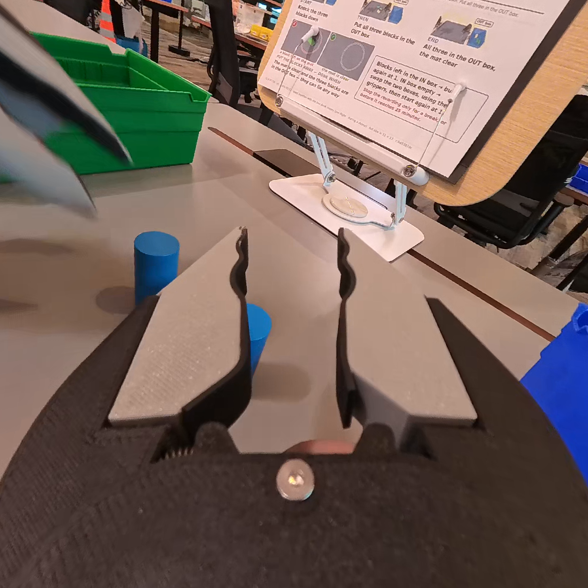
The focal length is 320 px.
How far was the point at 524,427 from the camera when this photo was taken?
0.211 feet

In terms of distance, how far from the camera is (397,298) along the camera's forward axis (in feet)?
0.31

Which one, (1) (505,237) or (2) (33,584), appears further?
(1) (505,237)

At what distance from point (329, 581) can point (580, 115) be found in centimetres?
186.5

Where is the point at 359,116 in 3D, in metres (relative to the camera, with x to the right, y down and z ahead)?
(0.072, -0.199, 0.336)

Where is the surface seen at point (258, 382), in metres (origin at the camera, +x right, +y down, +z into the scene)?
(-0.025, 0.061, 0.237)

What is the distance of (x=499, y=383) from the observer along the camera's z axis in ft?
0.23

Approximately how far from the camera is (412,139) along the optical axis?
0.31 metres

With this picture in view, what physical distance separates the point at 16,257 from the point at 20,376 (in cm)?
11.5

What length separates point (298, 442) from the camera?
214 mm

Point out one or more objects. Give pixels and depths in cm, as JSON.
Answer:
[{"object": "white stand", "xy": [346, 205], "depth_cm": 48.1}, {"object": "instruction sheet", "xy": [448, 4], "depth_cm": 27.6}, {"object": "green bin", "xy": [136, 103], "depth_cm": 33.8}]

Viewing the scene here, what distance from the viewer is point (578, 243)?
333.2 centimetres

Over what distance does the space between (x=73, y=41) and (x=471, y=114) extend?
530 millimetres

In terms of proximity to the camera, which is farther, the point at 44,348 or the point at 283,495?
the point at 44,348

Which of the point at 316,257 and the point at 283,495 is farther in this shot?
the point at 316,257

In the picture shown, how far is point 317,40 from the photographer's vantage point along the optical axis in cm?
35.0

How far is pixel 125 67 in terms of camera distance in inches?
18.65

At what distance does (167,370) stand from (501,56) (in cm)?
36.7
